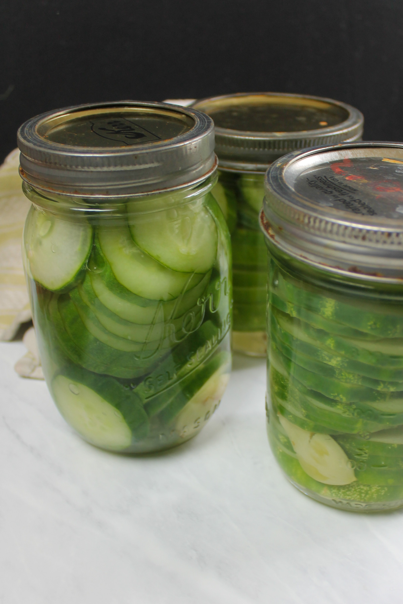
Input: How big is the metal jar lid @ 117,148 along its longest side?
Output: about 2.8 inches
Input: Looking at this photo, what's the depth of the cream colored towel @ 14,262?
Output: about 17.6 inches
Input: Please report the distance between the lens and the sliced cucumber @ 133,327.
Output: about 12.5 inches
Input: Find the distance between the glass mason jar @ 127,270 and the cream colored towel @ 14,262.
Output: about 6.2 inches
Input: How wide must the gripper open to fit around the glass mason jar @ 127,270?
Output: about 3.0 inches
